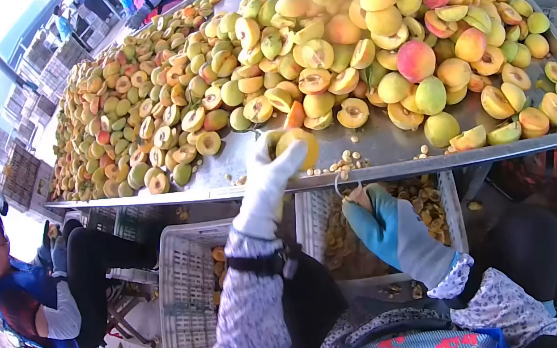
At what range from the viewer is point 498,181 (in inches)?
23.43

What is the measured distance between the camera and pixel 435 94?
1.231 ft

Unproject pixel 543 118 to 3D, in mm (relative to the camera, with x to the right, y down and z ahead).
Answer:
(419, -82, 281)

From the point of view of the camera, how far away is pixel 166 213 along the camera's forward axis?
1.29 m

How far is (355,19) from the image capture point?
412 mm

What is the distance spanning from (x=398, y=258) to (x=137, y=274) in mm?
1107

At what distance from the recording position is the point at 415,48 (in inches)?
14.06

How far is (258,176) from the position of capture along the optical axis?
0.37 metres

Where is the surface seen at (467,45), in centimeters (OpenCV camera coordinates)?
(30.3, -21.2, 33.5)

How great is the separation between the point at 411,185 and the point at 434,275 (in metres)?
0.47

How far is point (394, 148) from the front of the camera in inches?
17.85

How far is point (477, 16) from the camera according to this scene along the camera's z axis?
312mm

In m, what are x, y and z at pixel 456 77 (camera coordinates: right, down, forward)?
(0.290, -0.160, 0.366)

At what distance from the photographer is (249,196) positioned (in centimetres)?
37.3

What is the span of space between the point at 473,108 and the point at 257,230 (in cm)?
42.7

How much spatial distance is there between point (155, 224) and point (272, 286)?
101.2cm

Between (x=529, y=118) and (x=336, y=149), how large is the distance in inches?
13.84
